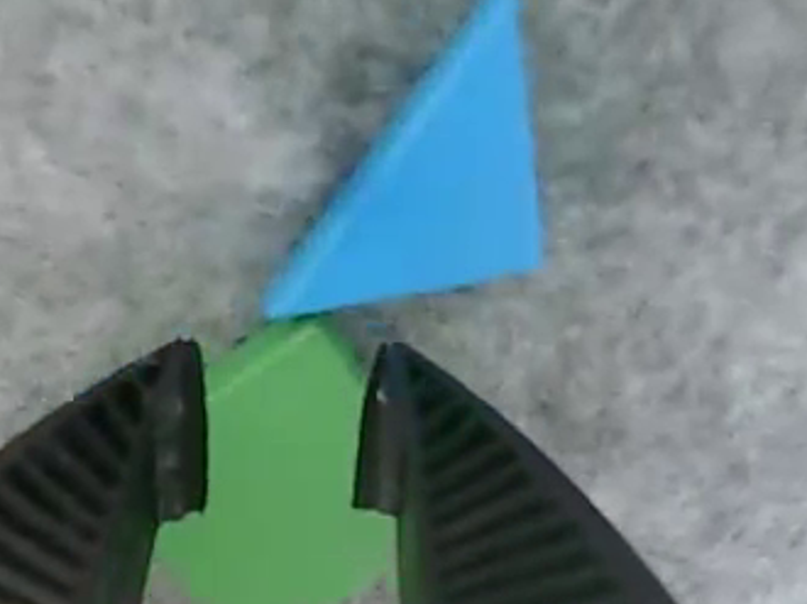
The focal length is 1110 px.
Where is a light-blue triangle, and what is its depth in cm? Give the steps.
Pixel: (441, 211)
Edges: (378, 142), (539, 261)
Size in the image = √((539 - 378)² + (261 - 142)²) = 200 px
Real size ≈ 2.5 cm
Distance = focal length × real size / size in the image = 1110 × 2.5 / 200 = 13.9 cm
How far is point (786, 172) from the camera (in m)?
0.142
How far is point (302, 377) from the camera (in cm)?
13.9
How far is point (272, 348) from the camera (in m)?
0.139
